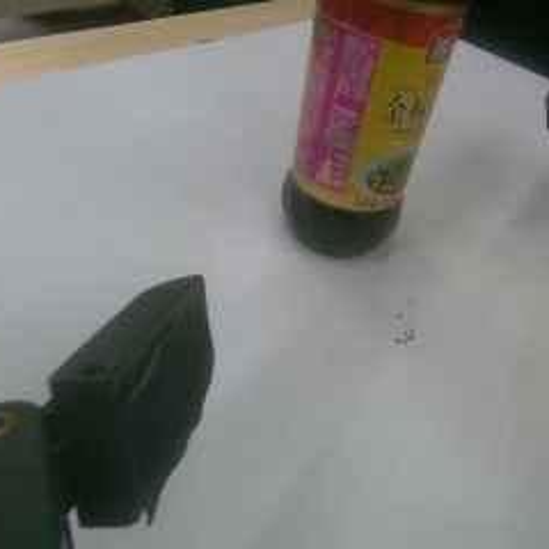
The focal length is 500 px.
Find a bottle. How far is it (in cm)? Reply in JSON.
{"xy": [380, 42], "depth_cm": 18.9}
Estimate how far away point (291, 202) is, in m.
0.259
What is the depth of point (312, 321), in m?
0.236
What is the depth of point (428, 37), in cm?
19.1
